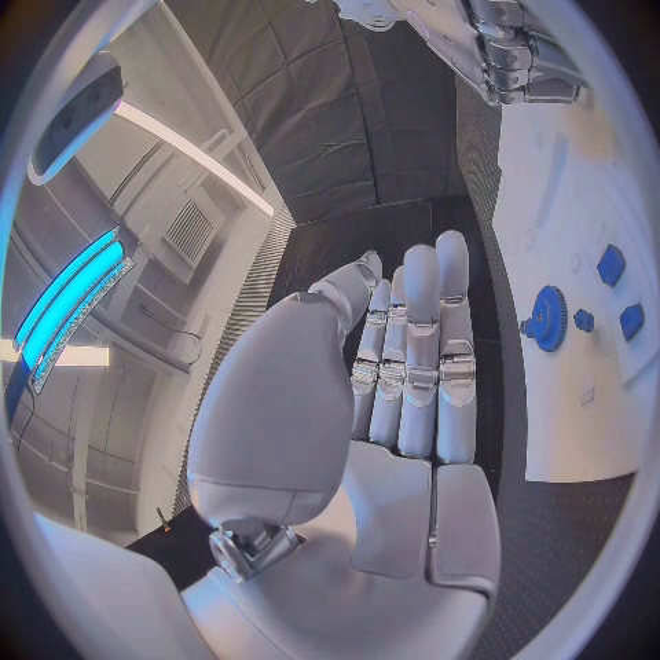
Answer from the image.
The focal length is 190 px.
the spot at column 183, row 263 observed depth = 1.39 metres
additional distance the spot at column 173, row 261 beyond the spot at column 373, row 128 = 0.42 metres
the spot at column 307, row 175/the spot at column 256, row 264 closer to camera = the spot at column 307, row 175
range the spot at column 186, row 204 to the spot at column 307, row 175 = 1.18 metres
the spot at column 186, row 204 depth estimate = 1.25 metres
